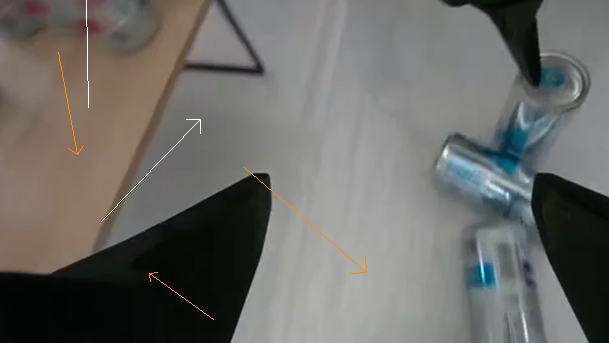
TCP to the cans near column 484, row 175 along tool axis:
231 millimeters.
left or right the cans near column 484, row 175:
Right.
